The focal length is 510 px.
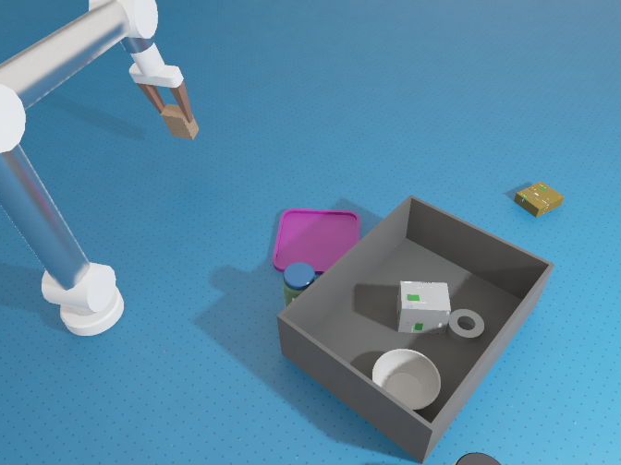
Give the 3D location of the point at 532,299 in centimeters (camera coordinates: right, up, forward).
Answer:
(38.8, -11.7, 91.0)

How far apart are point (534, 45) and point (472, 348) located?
127.8 cm

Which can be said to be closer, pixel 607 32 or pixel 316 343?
pixel 316 343

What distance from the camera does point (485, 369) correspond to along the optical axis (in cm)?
85.8

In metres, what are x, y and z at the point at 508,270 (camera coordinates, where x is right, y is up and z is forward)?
(0.378, -0.073, 0.994)

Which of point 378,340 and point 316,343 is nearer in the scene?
point 316,343

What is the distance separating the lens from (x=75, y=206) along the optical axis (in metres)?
1.259

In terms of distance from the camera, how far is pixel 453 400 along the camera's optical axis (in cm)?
74.5

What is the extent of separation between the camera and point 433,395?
847 millimetres

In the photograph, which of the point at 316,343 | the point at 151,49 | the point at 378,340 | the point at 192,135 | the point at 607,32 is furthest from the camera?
the point at 607,32

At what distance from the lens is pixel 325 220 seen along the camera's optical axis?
1.188 metres

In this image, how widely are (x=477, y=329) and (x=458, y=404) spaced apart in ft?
0.603

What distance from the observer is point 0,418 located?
86.7cm

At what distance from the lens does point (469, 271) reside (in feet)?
3.498

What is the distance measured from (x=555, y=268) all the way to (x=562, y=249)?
59 mm

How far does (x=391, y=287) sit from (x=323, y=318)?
0.515ft

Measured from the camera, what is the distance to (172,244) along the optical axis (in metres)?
1.152

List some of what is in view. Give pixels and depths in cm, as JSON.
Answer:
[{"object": "box", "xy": [422, 307], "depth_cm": 91.4}, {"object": "bowl", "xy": [407, 377], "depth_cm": 89.6}]
